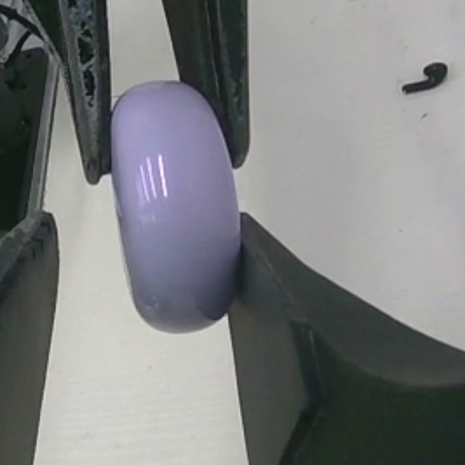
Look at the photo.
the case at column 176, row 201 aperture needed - 0.8 inches.
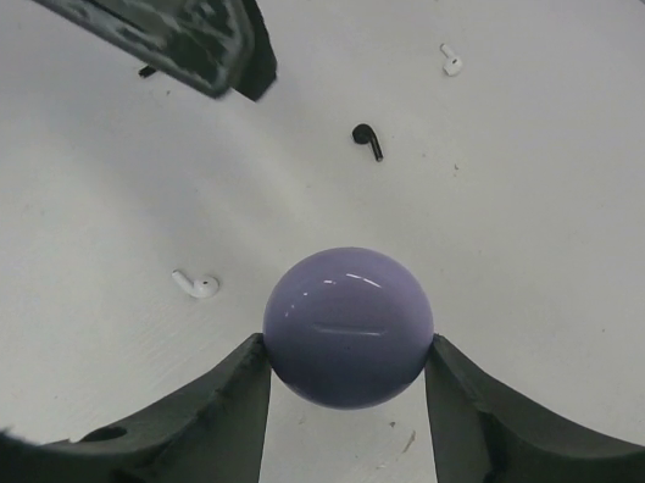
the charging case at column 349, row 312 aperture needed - 1.9 inches.
